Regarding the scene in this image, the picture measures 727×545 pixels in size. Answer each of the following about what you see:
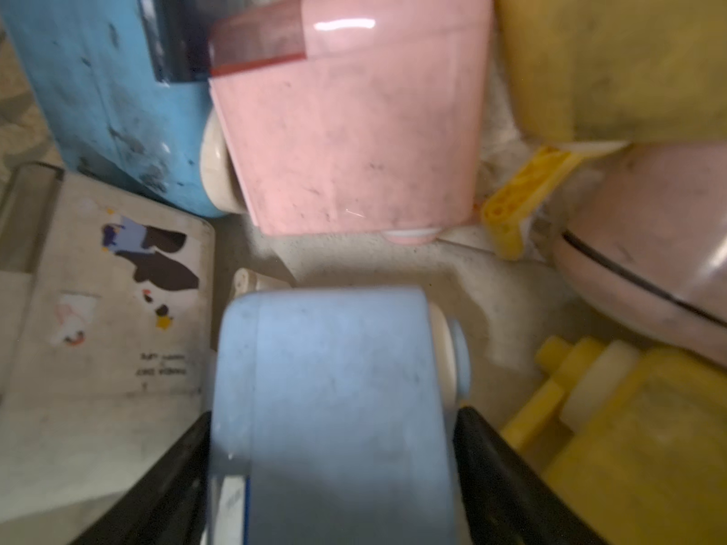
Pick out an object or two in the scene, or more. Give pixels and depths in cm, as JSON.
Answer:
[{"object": "cream sharpener", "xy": [97, 307], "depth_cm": 8.2}, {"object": "light blue sharpener", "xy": [334, 378], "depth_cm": 7.8}, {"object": "dusty pink sharpener", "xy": [672, 255], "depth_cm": 9.1}, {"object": "deeper blue sharpener", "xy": [111, 103], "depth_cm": 8.7}, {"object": "yellow sharpener", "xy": [663, 448], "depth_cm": 8.5}]

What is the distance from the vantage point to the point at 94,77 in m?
0.083

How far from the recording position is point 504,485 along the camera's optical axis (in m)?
0.067

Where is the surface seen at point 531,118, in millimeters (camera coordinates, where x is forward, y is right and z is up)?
(99, 52, 45)

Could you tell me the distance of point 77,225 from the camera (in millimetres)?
85

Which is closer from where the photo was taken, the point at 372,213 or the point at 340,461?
the point at 340,461

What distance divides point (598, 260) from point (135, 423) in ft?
0.478

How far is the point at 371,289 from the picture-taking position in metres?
0.086

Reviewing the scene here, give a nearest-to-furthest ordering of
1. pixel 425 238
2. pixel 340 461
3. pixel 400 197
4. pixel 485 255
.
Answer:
1. pixel 340 461
2. pixel 400 197
3. pixel 425 238
4. pixel 485 255

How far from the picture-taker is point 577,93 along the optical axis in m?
0.083

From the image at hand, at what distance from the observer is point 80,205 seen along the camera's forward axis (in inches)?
3.41

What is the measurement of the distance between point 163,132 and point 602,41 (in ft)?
0.393

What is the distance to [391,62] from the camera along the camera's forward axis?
0.251ft

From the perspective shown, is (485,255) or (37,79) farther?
(485,255)

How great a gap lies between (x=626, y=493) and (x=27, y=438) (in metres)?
0.145

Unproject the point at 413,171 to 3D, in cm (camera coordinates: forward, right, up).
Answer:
(9.1, 1.4, 2.8)

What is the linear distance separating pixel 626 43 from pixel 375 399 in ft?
0.307

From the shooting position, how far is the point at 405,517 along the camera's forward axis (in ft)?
0.234
